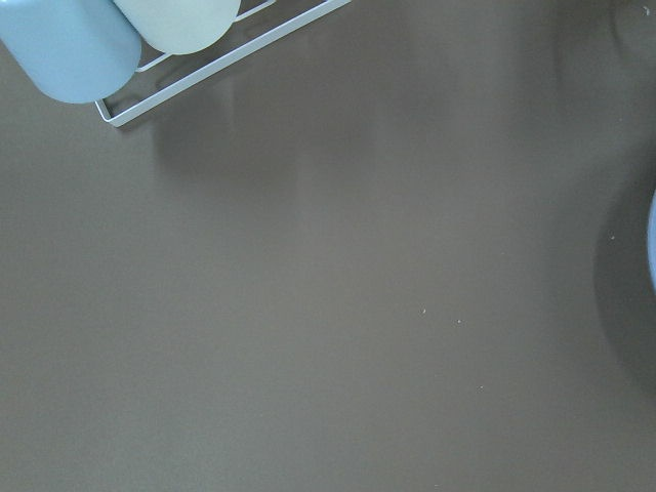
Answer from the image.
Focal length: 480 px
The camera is 14.8 inches above the tabletop.
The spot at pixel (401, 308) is 0.0 inches above the tabletop.
